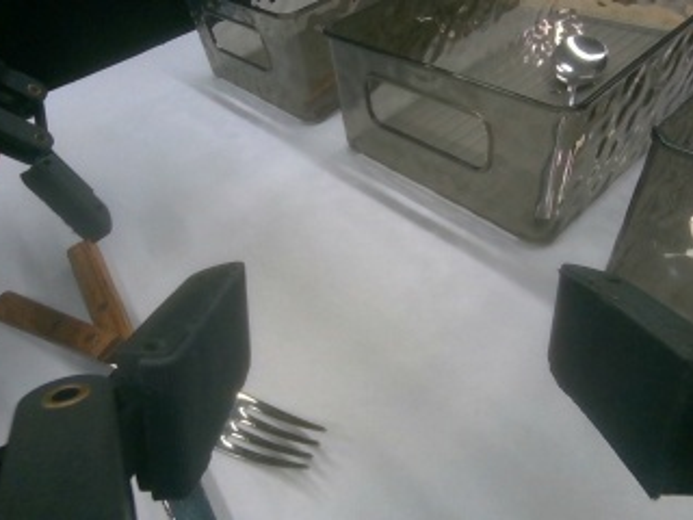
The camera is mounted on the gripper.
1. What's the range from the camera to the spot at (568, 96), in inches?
about 12.3 inches
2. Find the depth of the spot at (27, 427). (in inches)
about 2.2 inches
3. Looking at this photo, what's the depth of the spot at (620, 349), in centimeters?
about 7.7 centimeters
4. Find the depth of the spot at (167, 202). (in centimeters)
about 30.1 centimeters
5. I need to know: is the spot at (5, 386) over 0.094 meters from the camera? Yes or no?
yes
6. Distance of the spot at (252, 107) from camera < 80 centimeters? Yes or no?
yes
